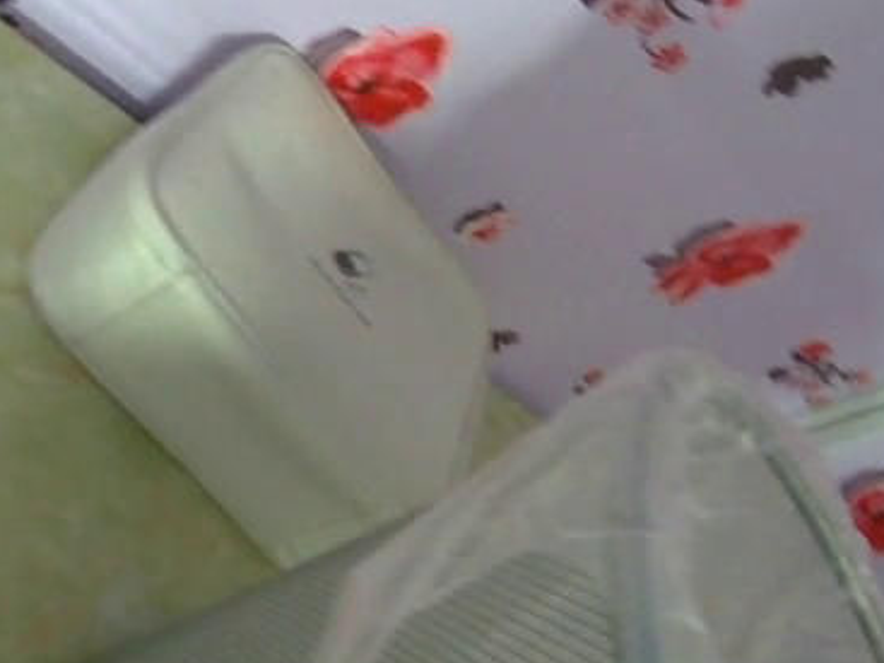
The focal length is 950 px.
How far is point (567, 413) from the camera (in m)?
0.262
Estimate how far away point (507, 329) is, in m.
0.817
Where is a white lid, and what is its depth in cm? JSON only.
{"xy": [251, 329], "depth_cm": 45.1}
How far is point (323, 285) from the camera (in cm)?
51.4
